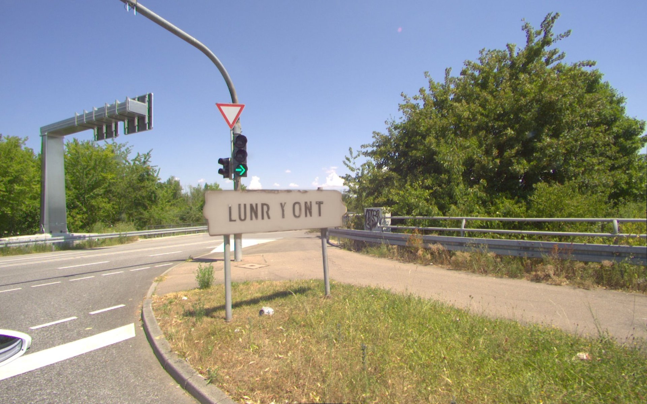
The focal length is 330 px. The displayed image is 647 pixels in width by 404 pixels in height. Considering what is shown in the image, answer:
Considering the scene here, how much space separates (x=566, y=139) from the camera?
8282 millimetres

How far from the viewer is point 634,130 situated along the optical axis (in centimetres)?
1035

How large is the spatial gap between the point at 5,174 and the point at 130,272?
829 inches

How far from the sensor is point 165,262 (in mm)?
10328

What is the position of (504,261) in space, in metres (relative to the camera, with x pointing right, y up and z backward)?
(3.70, -1.05, -6.78)

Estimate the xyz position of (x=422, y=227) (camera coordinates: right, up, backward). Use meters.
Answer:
(2.65, -0.50, -8.94)

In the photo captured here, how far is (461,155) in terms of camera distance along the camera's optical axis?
8757mm

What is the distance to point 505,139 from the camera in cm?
905

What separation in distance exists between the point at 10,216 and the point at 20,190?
2.90m

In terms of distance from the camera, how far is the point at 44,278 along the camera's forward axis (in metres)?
8.08

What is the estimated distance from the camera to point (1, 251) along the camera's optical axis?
18.9 metres

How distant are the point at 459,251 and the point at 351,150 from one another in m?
12.4

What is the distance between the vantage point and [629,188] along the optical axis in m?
9.86

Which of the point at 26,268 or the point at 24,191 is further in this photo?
the point at 24,191

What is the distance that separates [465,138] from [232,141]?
6.97m

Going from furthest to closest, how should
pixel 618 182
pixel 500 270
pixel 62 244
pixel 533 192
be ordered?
pixel 62 244 > pixel 618 182 > pixel 533 192 > pixel 500 270

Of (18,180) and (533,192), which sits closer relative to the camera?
(533,192)

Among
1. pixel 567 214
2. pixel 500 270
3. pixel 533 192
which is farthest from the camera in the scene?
pixel 533 192

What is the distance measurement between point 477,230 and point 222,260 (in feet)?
23.0

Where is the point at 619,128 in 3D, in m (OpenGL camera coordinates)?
(9.73, 2.54, -10.88)

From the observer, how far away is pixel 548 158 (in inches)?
336

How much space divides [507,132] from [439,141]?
6.58 feet

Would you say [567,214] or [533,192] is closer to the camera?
[567,214]
